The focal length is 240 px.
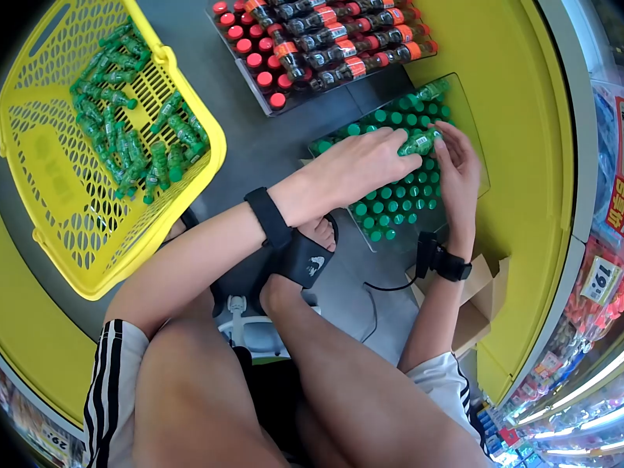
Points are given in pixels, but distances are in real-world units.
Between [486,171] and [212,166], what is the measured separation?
46.4 centimetres

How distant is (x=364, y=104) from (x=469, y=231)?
324 mm

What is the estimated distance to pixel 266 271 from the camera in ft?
1.688

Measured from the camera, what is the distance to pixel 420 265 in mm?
347

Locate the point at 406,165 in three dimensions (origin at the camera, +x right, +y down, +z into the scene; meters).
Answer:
(0.102, -0.075, 0.241)

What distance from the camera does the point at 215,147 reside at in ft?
0.625

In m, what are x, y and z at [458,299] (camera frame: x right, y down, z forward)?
(0.215, 0.095, 0.297)

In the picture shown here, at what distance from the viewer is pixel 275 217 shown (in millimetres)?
230

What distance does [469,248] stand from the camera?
0.933ft

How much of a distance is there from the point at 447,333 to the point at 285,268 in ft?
1.028

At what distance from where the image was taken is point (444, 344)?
0.298 m

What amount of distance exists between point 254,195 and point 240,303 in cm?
35.0

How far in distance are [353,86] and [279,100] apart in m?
0.203

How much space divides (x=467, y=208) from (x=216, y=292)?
522mm

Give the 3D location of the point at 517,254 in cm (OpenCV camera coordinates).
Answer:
(49.1, 4.5, 41.6)

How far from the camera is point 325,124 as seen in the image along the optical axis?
0.454 meters

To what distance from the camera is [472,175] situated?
10.51 inches

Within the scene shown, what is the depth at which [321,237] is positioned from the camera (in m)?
0.489
